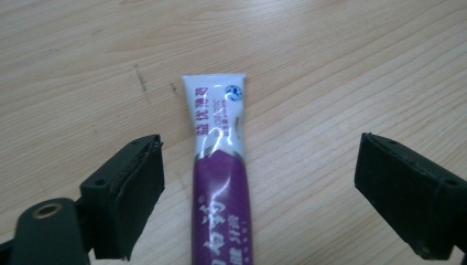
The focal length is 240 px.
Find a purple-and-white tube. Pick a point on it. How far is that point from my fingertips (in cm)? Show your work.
Where the fingertips would meet: pixel (254, 148), depth ~ 11.4 cm
Purple-and-white tube: pixel (220, 182), depth ~ 12.7 cm
Ahead = object depth - fingertip depth = 12.7 - 11.4 = 1.3 cm
Right of the fingertips ~ -1.6 cm
Down from the fingertips ~ 1.9 cm
Distance = sqrt(ahead**2 + right**2 + down**2) = sqrt(1.3**2 + (-1.6)**2 + 1.9**2) = 2.8 cm
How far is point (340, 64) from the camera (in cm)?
18.5
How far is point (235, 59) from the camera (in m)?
0.193
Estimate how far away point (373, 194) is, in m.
0.087
